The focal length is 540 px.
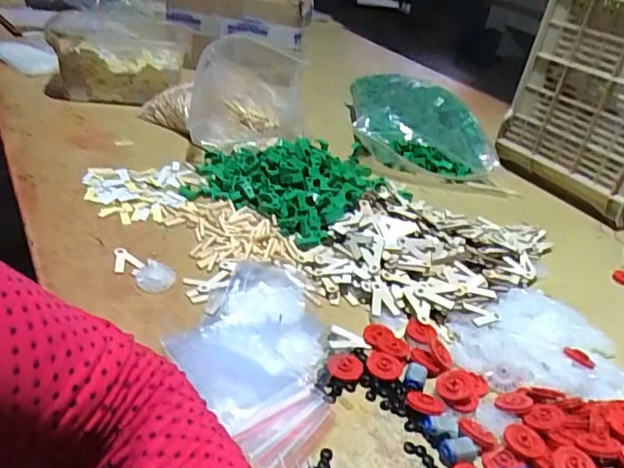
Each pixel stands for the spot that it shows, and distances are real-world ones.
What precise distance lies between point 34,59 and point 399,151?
708 mm

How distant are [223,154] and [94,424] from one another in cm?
56.4

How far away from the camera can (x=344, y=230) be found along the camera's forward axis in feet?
2.18

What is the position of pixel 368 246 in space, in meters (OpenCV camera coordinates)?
(0.067, 0.014, 0.641)

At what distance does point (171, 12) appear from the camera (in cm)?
117.2

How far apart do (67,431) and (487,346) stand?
394mm

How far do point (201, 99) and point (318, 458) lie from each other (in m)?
0.61

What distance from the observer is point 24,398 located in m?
0.25

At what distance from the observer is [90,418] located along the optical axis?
278 millimetres

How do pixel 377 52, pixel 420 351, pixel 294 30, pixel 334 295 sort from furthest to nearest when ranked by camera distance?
pixel 377 52
pixel 294 30
pixel 334 295
pixel 420 351

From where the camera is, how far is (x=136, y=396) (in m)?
0.29

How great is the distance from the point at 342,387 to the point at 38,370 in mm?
280

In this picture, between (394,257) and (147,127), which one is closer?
(394,257)

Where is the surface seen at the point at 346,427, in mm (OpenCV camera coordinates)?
(28, 160, 445)

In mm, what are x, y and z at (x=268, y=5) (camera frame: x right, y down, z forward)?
(-95, -501, 1186)

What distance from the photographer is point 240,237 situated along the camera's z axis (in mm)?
641

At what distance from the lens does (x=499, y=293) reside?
61.4cm

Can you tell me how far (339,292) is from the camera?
23.46 inches

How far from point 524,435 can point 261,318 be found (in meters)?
0.26

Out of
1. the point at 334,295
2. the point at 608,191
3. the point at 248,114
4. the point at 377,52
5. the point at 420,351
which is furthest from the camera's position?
the point at 377,52

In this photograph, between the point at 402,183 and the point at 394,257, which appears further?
the point at 402,183

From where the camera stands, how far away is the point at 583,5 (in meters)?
0.88

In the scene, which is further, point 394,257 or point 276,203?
point 276,203
